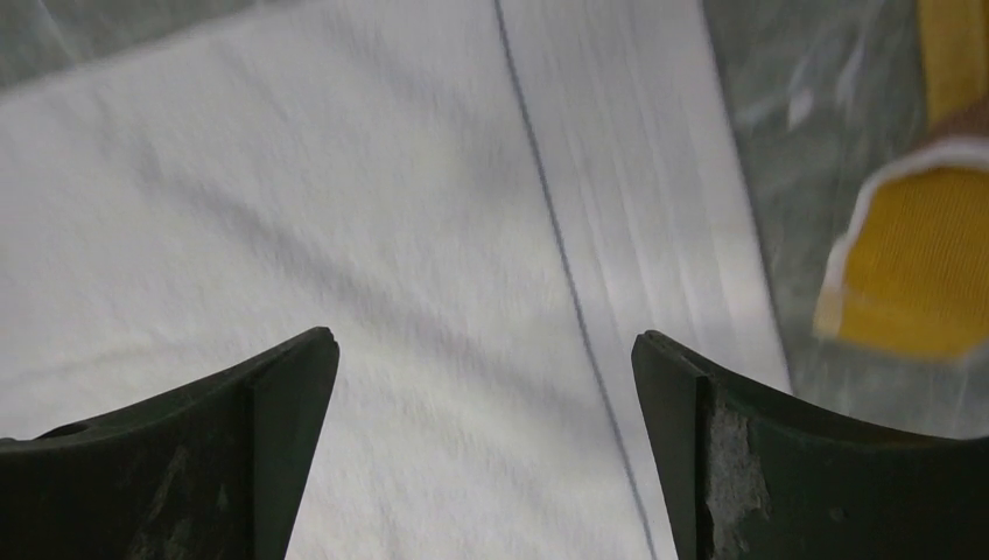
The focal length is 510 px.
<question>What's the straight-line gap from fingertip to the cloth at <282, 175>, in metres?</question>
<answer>0.149</answer>
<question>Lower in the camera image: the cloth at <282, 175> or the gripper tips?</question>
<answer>the gripper tips</answer>
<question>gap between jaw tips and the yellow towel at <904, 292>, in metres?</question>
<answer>0.142</answer>
